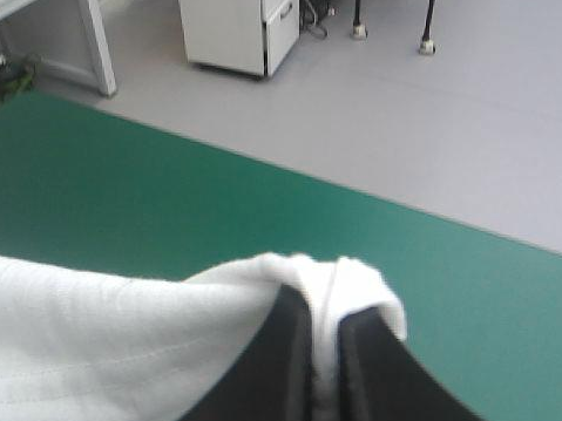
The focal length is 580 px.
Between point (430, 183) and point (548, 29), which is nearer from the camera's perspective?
point (430, 183)

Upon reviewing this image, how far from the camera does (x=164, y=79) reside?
2.530m

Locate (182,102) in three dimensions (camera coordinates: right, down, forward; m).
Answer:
(-0.408, -0.448, 2.402)

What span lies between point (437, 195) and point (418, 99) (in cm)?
58.8

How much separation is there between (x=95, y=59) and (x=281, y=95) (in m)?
0.759

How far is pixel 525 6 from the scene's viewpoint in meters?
2.997

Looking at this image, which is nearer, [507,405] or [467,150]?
[507,405]

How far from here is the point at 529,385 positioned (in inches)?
25.45

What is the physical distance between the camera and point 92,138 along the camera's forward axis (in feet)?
3.163

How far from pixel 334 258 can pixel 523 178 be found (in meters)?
1.501

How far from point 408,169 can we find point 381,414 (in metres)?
2.077

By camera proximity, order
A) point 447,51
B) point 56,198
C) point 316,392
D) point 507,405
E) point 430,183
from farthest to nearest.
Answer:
point 447,51 → point 430,183 → point 56,198 → point 507,405 → point 316,392

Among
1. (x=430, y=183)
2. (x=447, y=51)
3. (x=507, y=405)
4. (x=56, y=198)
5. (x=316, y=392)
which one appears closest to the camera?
(x=316, y=392)

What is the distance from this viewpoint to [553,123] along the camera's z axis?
2.266m

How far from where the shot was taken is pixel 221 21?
2380mm

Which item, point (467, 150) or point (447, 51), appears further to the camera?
point (447, 51)

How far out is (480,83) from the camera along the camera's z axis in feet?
8.135

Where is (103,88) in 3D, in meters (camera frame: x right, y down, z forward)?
(-0.735, -0.509, 2.431)

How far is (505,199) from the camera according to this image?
1962 millimetres

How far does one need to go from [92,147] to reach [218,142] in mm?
1275

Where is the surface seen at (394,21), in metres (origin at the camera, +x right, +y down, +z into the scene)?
(0.586, -0.975, 2.910)

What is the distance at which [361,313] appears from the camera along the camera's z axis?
0.102 metres
